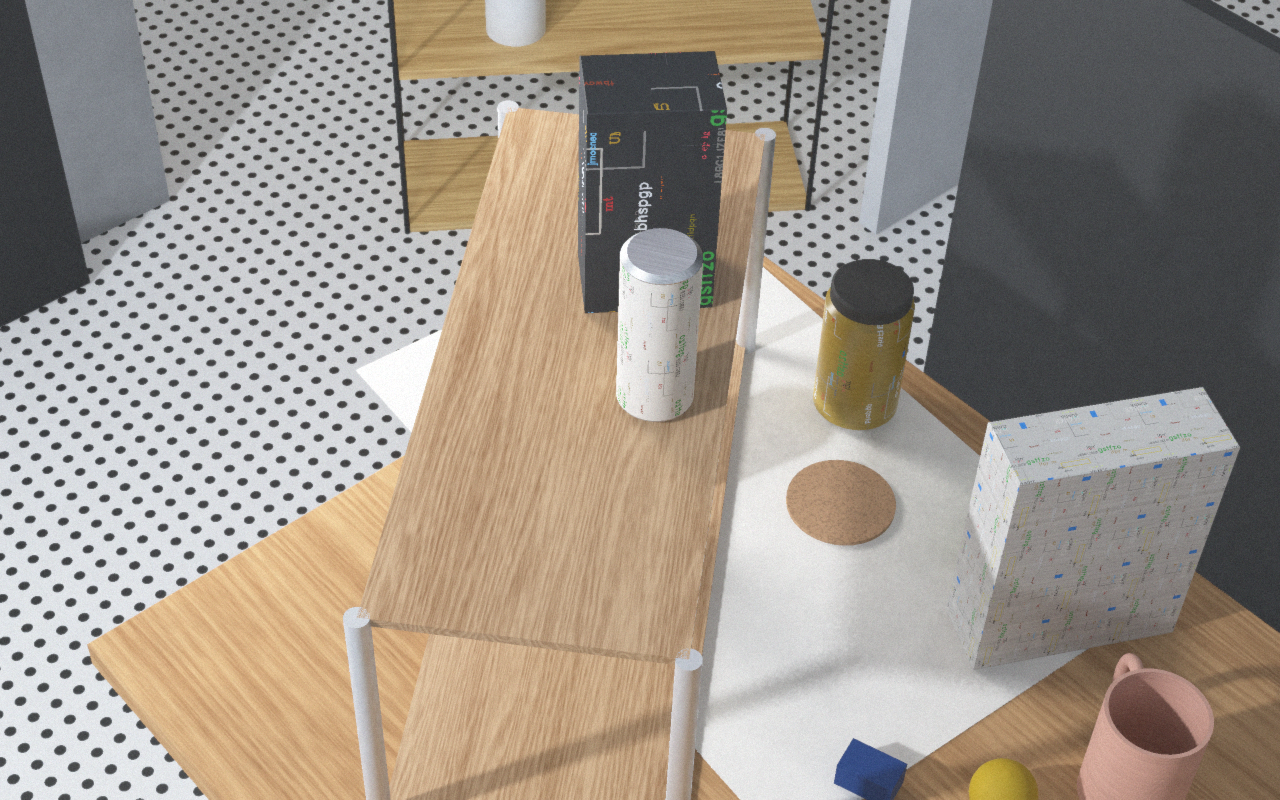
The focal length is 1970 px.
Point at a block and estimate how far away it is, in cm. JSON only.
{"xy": [869, 772], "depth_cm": 139.5}
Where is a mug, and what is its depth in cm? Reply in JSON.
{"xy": [1152, 726], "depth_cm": 141.3}
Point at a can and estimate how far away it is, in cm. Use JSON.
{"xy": [658, 324], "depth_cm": 126.5}
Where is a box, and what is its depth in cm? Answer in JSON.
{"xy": [647, 161], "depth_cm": 131.3}
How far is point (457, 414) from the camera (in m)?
1.336
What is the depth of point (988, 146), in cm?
199.0
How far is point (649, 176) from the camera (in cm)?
132.2
